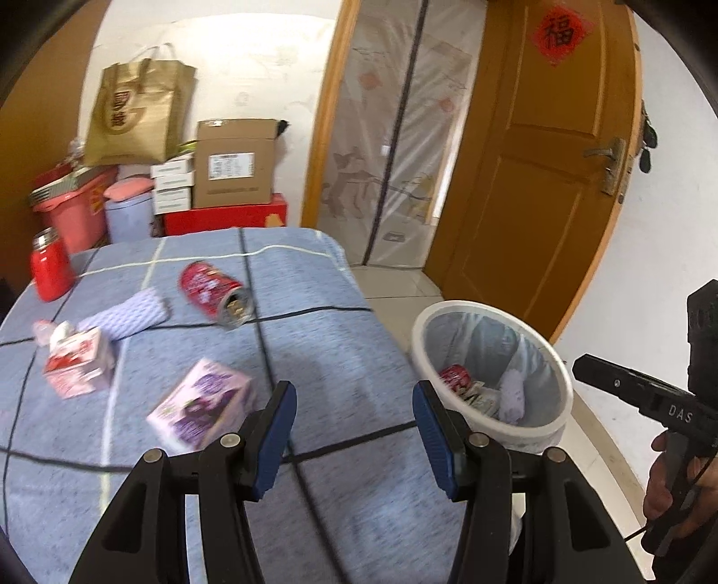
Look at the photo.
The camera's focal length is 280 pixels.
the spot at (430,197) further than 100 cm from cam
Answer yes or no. Yes.
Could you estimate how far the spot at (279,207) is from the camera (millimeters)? About 800 mm.
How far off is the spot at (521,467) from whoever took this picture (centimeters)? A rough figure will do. About 6 cm.
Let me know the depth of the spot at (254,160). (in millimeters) About 672 mm.
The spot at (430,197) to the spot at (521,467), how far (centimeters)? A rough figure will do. About 158 cm.
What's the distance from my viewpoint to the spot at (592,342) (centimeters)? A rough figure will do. About 84 cm.
